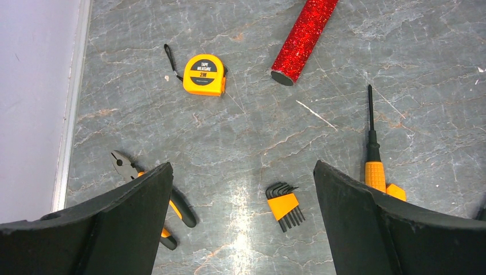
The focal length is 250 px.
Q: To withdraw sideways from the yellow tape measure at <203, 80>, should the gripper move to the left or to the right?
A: right
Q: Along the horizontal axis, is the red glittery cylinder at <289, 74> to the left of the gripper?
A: no
